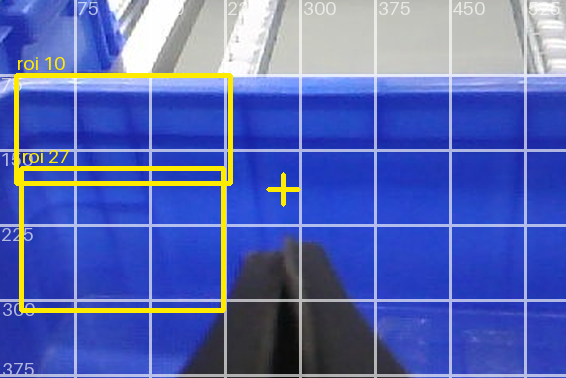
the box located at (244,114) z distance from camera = 15.4 in
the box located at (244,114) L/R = left
